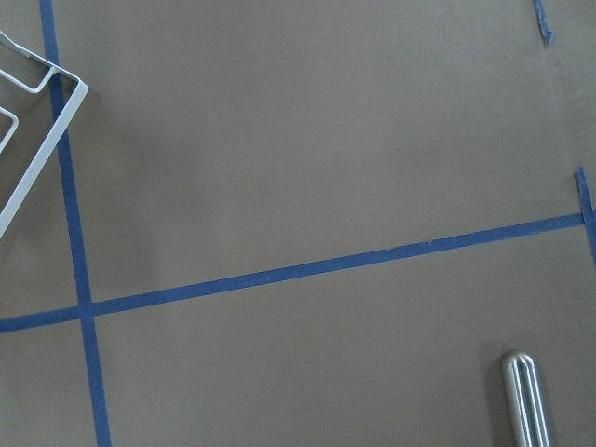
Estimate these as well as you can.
What's the depth of the spot at (x=306, y=312) in this frame? Tell me briefly.
=> The spot at (x=306, y=312) is at a depth of 33.0 cm.
What distance is the spot at (x=541, y=89) from the camera at? Tell me briefly.
=> From the viewpoint of this photo, the spot at (x=541, y=89) is 35.7 cm away.
Quick check: how far is the spot at (x=484, y=267) from the spot at (x=278, y=109)? Tell me briefly.
=> Straight-line distance, the spot at (x=484, y=267) to the spot at (x=278, y=109): 20.5 cm.
